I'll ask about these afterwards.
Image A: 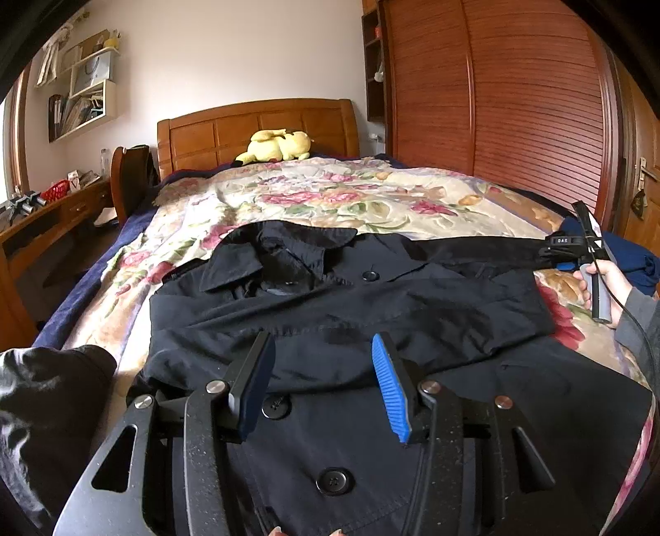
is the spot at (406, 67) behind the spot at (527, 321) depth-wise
yes

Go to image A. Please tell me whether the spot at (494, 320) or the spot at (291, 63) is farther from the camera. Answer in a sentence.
In terms of distance to the camera, between the spot at (494, 320) and the spot at (291, 63) the larger belongs to the spot at (291, 63).

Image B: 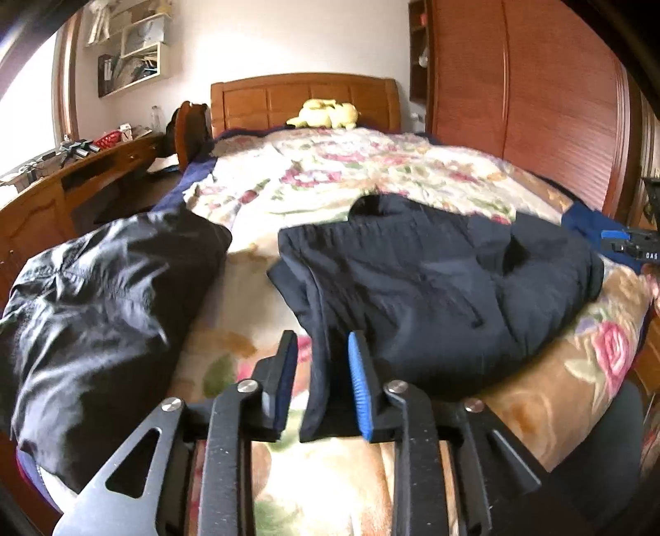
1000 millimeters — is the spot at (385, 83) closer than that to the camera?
no

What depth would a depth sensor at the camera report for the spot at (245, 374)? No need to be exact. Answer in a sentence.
The camera sees the spot at (245, 374) at a depth of 204 millimeters.

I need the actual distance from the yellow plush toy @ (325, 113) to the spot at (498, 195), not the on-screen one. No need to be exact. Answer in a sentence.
The vector from the yellow plush toy @ (325, 113) to the spot at (498, 195) has a length of 1196 millimeters.

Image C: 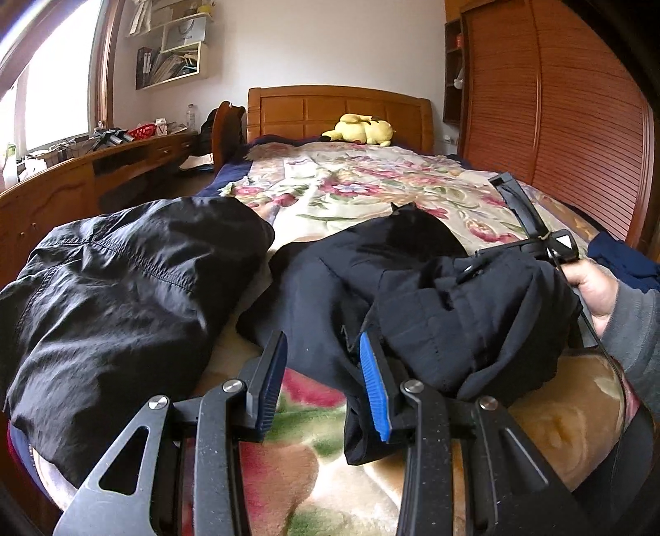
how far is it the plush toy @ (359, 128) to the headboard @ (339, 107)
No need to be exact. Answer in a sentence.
The distance of the plush toy @ (359, 128) from the headboard @ (339, 107) is about 306 millimeters.

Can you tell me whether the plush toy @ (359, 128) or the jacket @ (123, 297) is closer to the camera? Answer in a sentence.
Measured from the camera, the closer of the plush toy @ (359, 128) and the jacket @ (123, 297) is the jacket.

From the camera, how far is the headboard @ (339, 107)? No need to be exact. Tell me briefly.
The depth at the headboard @ (339, 107) is 1521 millimeters.

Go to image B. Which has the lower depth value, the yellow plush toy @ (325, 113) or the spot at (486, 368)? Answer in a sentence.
Between the yellow plush toy @ (325, 113) and the spot at (486, 368), the one that comes first in depth is the spot at (486, 368).

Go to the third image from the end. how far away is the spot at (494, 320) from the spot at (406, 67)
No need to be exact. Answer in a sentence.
Taking depth into account, the spot at (406, 67) and the spot at (494, 320) are 1575 millimeters apart.

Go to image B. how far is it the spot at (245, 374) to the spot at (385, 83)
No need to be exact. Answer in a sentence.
The segment joining the spot at (245, 374) and the spot at (385, 83) has a length of 2112 millimeters.

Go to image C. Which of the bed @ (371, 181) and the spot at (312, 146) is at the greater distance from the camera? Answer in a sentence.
Depth comparison of the bed @ (371, 181) and the spot at (312, 146): the farther is the spot at (312, 146).

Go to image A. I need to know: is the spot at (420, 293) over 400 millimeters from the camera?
no

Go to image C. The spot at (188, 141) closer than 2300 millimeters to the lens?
yes

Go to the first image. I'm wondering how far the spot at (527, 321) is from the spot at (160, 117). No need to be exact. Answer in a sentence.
distance from the spot at (160, 117) to the spot at (527, 321) is roughly 2004 millimeters

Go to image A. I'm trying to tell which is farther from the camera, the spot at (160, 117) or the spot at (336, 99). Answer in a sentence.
Comparing how far the spot at (160, 117) and the spot at (336, 99) are from the camera, the farther is the spot at (336, 99).

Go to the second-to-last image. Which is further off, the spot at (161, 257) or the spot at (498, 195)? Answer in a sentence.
Looking at the spot at (161, 257) and the spot at (498, 195), the one further back is the spot at (498, 195).

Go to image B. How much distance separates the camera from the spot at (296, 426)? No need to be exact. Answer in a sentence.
The spot at (296, 426) appears at a camera distance of 163 millimeters.

